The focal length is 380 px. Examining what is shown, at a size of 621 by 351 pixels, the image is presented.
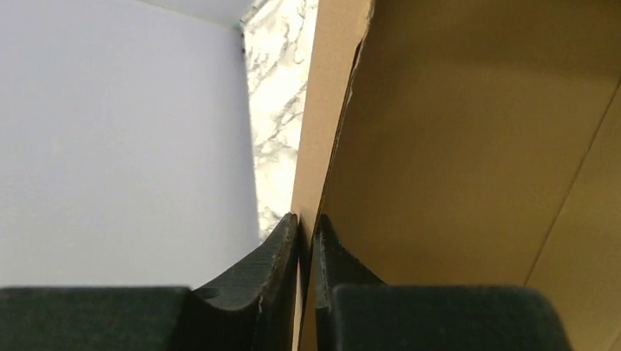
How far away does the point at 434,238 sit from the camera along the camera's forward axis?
0.680 feet

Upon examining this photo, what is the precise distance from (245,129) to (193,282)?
0.268 metres

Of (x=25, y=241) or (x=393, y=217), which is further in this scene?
(x=25, y=241)

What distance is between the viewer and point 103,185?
516 millimetres

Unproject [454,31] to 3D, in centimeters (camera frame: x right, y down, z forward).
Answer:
(6.7, -6.7, 17.2)

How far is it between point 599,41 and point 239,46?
61.1 centimetres

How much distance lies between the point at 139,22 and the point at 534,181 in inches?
23.80

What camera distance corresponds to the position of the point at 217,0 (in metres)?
0.625

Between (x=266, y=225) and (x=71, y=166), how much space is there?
10.58 inches

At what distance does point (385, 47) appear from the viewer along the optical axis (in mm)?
168

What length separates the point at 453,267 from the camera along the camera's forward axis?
215mm

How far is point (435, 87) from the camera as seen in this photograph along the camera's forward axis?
0.180 metres

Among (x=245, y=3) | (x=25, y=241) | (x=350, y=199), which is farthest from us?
(x=245, y=3)

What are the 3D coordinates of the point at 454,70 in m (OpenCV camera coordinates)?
(0.070, -0.051, 0.179)

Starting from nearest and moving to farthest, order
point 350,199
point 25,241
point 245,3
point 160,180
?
point 350,199 → point 25,241 → point 160,180 → point 245,3

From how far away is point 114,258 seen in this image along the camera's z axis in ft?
1.654

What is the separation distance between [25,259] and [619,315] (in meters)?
0.565

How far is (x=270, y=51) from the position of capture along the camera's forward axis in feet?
1.865

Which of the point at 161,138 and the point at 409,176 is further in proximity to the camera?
the point at 161,138

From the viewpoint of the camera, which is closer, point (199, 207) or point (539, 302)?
point (539, 302)

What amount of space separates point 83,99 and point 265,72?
0.834 ft

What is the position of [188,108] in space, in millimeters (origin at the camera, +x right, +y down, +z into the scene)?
(-196, -108, 612)

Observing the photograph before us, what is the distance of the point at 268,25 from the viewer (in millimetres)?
574
